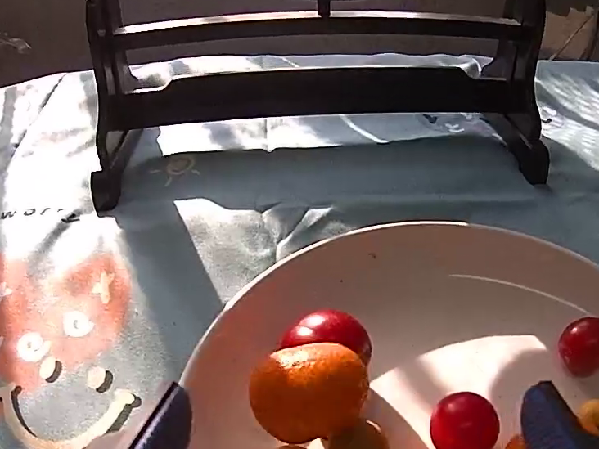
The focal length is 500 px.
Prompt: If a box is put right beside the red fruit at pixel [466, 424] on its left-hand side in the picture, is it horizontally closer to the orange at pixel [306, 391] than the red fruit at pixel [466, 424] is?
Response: Yes.

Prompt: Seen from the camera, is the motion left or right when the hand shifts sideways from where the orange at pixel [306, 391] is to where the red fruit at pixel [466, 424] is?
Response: Right.

